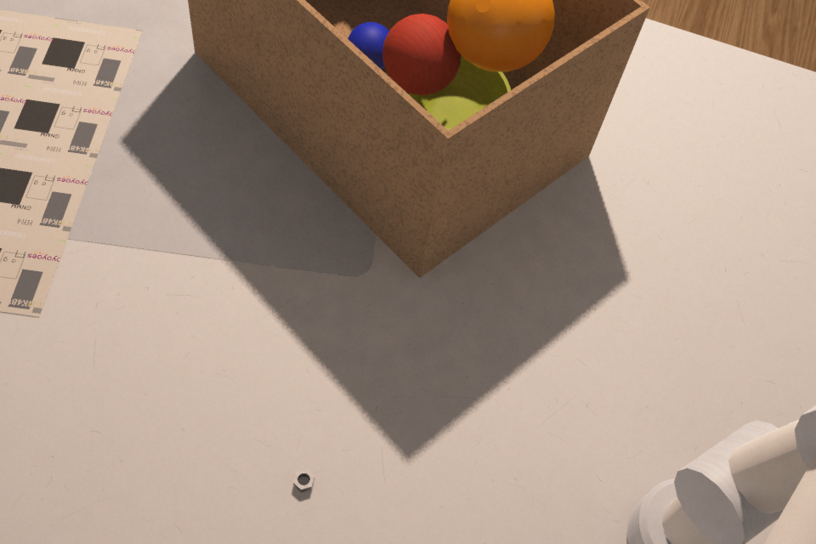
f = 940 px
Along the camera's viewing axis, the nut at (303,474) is 64 cm out.
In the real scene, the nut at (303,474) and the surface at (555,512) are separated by 17 cm, point to point.
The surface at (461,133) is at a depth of 60 cm.
